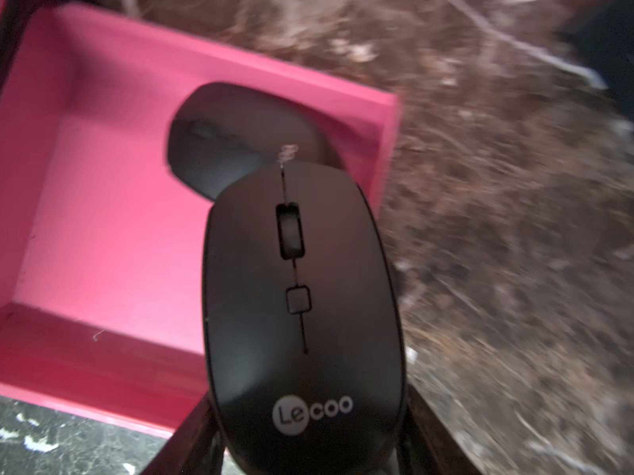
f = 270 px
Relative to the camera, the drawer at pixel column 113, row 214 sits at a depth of 15.1 cm.
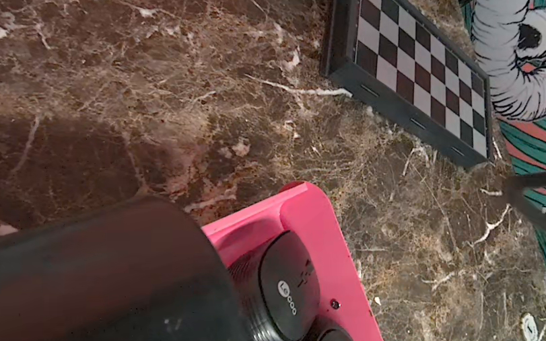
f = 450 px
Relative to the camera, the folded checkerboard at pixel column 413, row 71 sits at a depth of 47.1 cm.
